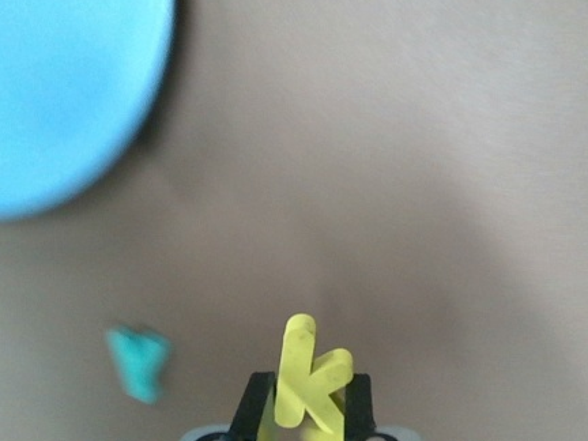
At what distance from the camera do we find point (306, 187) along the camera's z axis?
240mm

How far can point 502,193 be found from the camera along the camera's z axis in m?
0.22

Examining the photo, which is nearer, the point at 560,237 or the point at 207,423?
the point at 560,237

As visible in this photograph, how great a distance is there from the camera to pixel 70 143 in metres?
0.25

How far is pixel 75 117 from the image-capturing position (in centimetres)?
25.0

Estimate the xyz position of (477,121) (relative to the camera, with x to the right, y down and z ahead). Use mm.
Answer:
(78, -42, 218)

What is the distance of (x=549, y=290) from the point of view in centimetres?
22.2

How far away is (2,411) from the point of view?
0.30 metres

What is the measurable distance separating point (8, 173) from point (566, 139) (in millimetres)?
249

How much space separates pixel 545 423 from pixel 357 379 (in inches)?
5.16

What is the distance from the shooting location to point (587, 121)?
0.21 metres

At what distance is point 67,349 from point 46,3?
0.553 feet

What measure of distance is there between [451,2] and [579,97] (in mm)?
66

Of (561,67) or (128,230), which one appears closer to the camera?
(561,67)

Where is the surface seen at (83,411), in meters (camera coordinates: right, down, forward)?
(-0.109, 0.099, 0.287)

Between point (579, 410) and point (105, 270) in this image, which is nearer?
point (579, 410)

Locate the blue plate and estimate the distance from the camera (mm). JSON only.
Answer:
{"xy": [25, 36], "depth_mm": 251}

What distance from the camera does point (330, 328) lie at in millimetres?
249
